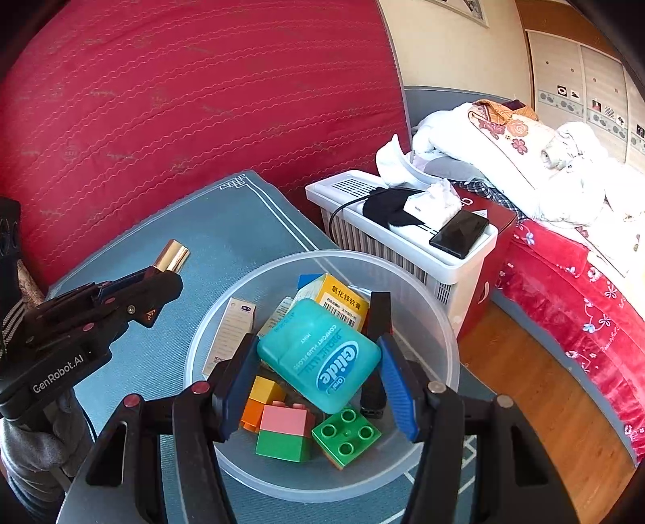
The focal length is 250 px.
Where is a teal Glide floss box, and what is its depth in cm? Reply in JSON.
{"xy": [323, 357], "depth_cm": 10.5}
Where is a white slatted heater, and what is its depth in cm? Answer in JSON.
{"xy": [448, 277], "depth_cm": 39.7}
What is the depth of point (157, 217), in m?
0.538
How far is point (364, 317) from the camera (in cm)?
18.6
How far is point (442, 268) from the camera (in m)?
0.398
